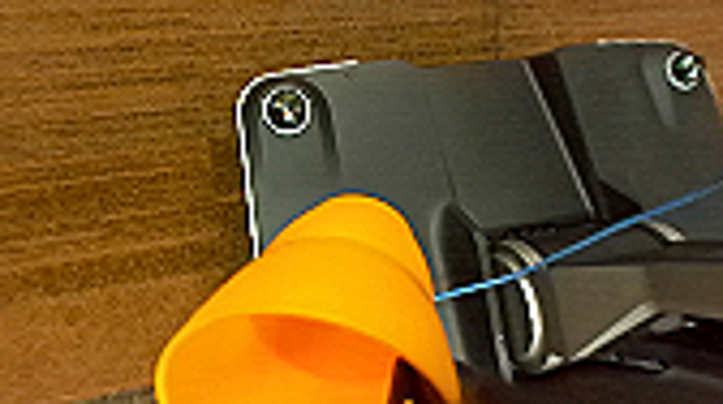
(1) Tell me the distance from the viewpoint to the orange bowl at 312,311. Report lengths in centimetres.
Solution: 8.7 cm.
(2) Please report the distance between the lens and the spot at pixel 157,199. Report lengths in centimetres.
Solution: 65.4 cm.
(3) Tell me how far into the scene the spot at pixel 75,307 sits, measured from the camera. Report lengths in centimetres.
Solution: 64.2 cm.
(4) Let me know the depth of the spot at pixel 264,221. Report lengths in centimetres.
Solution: 41.2 cm.
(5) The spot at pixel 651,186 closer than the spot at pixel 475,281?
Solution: No.
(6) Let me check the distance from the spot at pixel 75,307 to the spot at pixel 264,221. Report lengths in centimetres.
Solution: 46.2 cm.
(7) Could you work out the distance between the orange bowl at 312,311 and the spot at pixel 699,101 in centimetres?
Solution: 66.8 cm.
